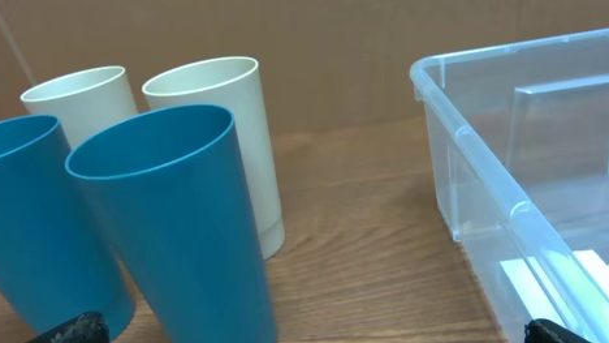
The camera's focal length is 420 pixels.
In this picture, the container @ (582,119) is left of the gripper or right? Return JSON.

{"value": "right"}

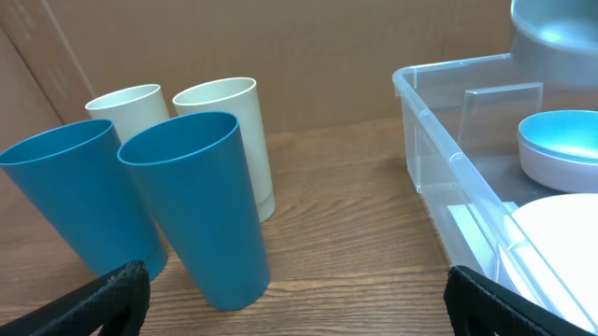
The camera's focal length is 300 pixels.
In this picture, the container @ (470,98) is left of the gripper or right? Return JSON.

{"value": "right"}

